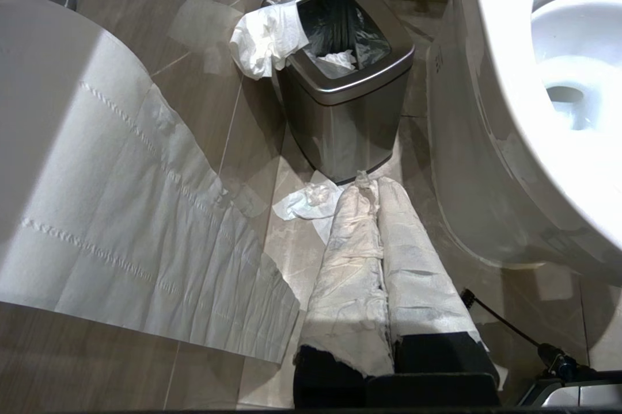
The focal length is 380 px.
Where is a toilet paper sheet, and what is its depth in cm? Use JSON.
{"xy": [112, 237], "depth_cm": 15.3}
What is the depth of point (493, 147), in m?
0.46
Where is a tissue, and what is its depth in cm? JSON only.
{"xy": [268, 36], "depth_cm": 54.9}
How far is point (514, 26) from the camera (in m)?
0.40
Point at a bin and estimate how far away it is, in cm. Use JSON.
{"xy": [342, 102], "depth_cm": 55.1}
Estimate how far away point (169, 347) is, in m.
0.41
